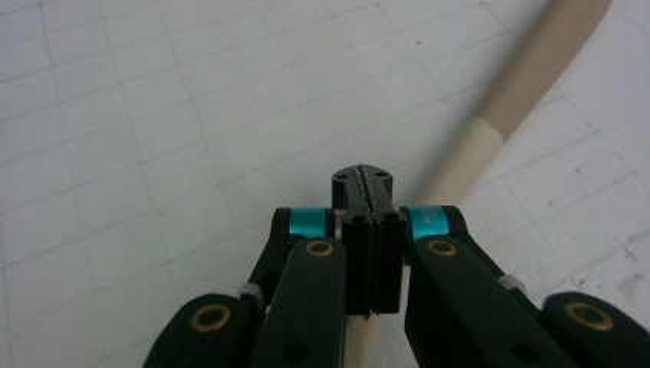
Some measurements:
**How far away from the viewer does the spot at (374, 236) sit? Give it in metres. Reply in plain English.**
Estimated at 0.074 meters.

**Guess how far the spot at (132, 304) is from the lens. Give it in metres. Reply in plain English.**
The spot at (132, 304) sits about 0.103 meters away.

**The spot at (538, 207) — depth? Give it in metres. Reply in plain English.**
0.119 meters.

**Range to the spot at (126, 140)? Give it in metres. Reply in plain English.**
0.125 meters from the camera.

**What's the z-distance of the spot at (456, 39) from the camera? Give it in metres. Reply in plain English.**
That's 0.150 meters.

**What's the camera's distance to the spot at (612, 118)? Give it in metres. Reply in plain English.**
0.135 meters.

**Quick check: how far is the spot at (374, 236) from the spot at (126, 140)? Give it in metres. Reply in plain English.**
I'd say 0.104 meters.

